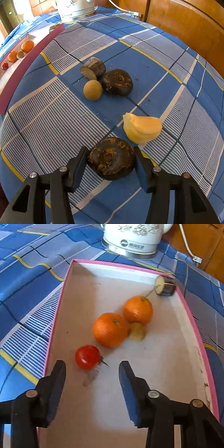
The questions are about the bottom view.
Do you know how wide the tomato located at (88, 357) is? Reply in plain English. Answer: The tomato located at (88, 357): about 1.0 inches.
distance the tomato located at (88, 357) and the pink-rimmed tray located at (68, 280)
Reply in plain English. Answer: Roughly 4.9 inches in a straight line.
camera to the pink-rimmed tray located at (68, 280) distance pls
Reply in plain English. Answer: Maybe 8.6 inches.
